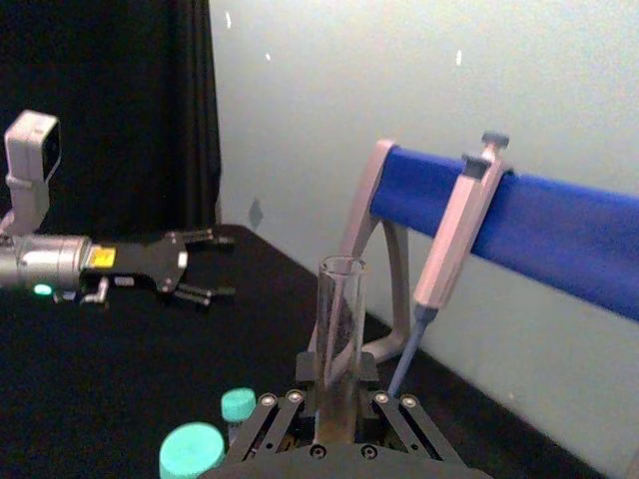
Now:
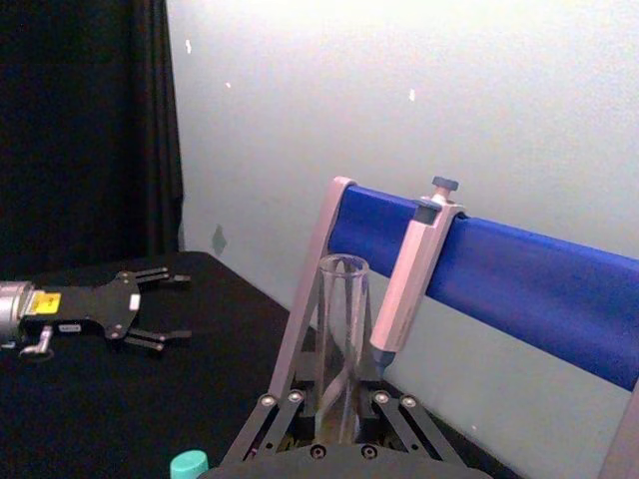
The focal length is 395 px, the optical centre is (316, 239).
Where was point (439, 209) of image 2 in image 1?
[489, 164]
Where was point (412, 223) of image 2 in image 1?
[460, 178]
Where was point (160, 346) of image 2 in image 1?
[206, 301]
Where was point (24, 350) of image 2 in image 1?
[84, 299]
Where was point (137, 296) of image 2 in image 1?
[184, 255]
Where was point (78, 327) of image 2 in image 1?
[131, 281]
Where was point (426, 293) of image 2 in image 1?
[472, 250]
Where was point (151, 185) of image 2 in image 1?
[191, 158]
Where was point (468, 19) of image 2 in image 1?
out of view
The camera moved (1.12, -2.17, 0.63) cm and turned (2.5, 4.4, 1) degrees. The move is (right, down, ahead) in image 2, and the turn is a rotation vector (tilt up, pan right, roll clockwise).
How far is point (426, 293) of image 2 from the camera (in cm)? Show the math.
Match in image 1: (472, 250)
Lens distortion: small
Without the rotation = (472, 250) rotated by (-2.5, -4.4, -1) degrees = (438, 264)
Parallax in y = 264 - 293 = -29 px
Pixels from centre = 264 - 239 = 25 px
Depth = (focal length * move down - pixels from centre * move ahead) / parallax = (395 * (-2.17) - 25 * 0.63) / (-29) = (-857.15 - 15.75) / (-29) = -872.9 / (-29) = 30.1 cm
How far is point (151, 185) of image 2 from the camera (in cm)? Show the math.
Match in image 1: (191, 158)
Lens distortion: small
Without the rotation = (191, 158) rotated by (-2.5, -4.4, -1) degrees = (157, 176)
Parallax in y = 176 - 185 = -9 px, too small to triangulate
Depth by eye ≈ 94.6 cm
